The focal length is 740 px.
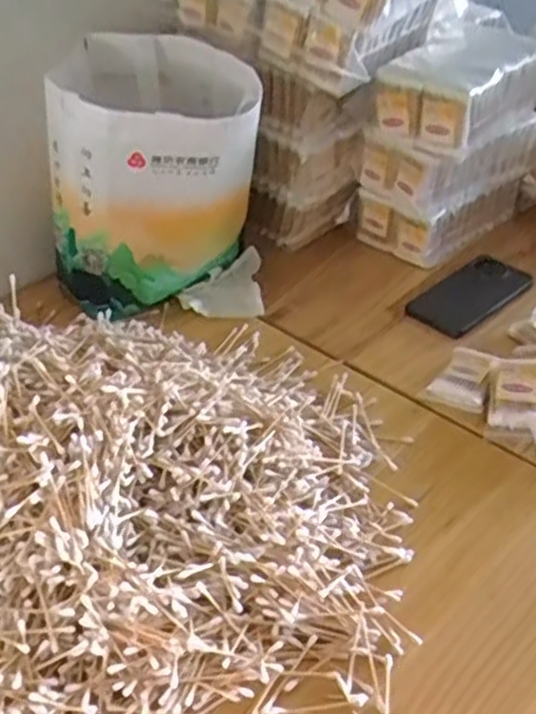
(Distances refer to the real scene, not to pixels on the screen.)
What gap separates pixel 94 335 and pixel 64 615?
1.062ft

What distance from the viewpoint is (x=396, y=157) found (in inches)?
36.07

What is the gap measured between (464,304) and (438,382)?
0.392ft

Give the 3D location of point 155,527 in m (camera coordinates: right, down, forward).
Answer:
(-0.094, 0.143, 0.604)

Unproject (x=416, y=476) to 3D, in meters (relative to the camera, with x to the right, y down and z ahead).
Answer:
(0.143, 0.116, 0.719)

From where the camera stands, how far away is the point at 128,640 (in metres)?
0.519

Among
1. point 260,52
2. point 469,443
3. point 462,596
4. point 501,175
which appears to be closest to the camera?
point 462,596

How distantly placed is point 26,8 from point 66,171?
205 mm

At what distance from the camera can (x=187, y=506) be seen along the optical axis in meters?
0.620

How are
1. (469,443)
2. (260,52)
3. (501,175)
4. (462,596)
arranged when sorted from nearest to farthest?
(462,596), (469,443), (260,52), (501,175)

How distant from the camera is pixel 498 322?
88.0 centimetres

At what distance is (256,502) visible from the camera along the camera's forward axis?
0.634 metres

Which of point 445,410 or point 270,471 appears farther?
point 445,410

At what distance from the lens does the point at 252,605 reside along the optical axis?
1.877 feet

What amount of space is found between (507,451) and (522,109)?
42.9 cm

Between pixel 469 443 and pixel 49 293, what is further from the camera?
pixel 49 293

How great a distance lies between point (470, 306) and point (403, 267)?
0.143m

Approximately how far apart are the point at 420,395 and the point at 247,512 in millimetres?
269

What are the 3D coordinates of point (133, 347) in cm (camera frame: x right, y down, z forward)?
(-13.5, -0.8, 74.3)

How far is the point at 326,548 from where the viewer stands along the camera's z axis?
619 millimetres

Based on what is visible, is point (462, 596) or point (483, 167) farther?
point (483, 167)

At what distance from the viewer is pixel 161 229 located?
2.731 ft

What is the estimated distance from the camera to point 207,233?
86.1 cm
